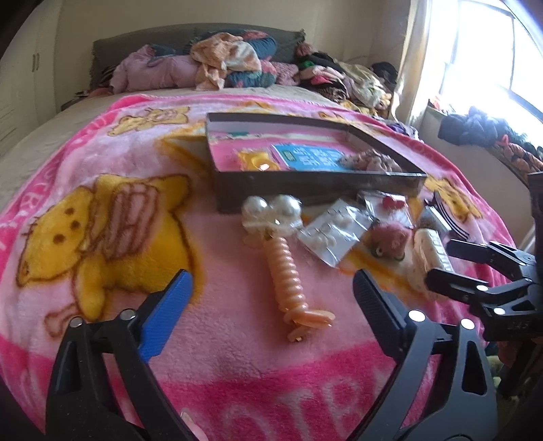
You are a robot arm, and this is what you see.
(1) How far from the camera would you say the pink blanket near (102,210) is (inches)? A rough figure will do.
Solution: I'd say 6 in.
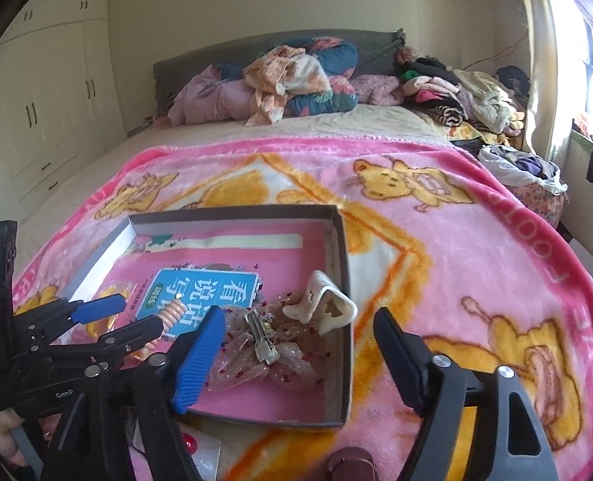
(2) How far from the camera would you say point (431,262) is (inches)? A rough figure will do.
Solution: I'd say 9 in.
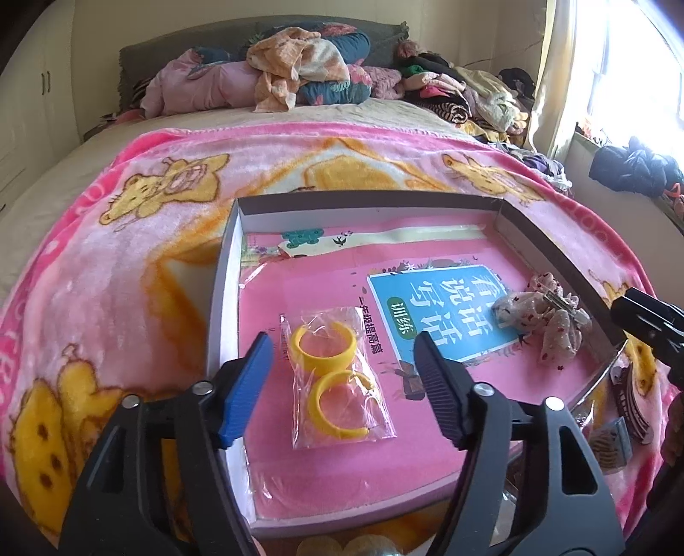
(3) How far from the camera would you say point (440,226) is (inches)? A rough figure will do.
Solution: I'd say 10 in.
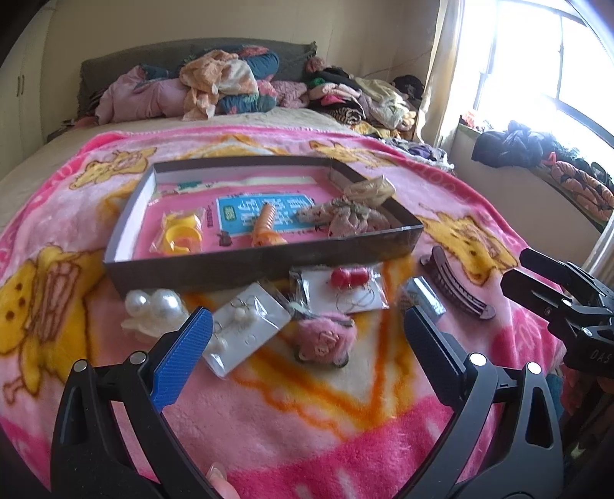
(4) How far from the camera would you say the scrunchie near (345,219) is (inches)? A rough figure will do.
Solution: I'd say 9 in.
